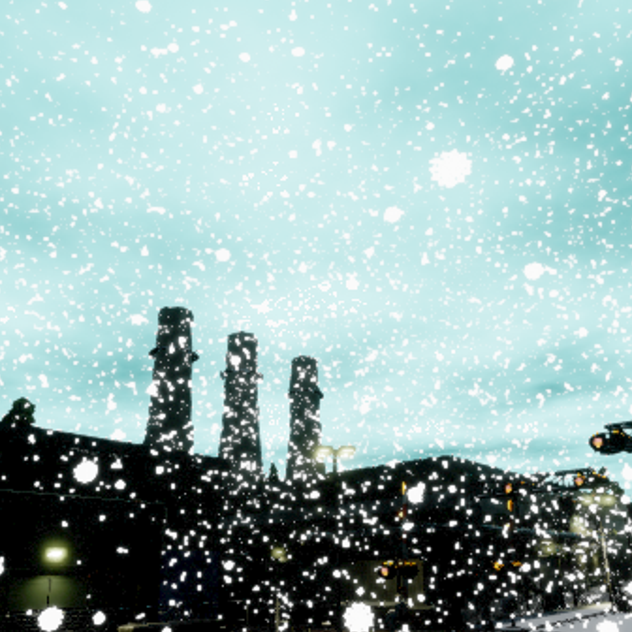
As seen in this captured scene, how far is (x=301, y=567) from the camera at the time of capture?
39102 millimetres

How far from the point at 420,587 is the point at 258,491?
2022cm

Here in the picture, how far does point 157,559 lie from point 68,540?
151 inches

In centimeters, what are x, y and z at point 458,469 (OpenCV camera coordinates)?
(980, 1103, 4005)

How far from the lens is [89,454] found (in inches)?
1264

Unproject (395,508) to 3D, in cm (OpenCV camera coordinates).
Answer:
(571, 1420, 4116)

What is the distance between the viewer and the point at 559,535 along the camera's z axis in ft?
158

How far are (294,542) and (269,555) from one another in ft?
10.4

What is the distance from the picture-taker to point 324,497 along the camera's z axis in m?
45.4

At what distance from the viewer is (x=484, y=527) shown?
126 feet

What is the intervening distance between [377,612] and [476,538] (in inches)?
298

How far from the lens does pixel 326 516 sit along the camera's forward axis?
147ft

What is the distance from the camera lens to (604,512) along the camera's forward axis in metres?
64.1

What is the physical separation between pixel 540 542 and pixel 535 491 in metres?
15.1

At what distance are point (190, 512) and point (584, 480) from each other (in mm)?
23026

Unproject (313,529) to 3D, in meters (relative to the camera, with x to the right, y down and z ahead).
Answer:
(-0.20, 17.29, 45.34)

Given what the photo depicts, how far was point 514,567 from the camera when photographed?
34.8m

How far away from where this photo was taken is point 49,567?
20.8 m
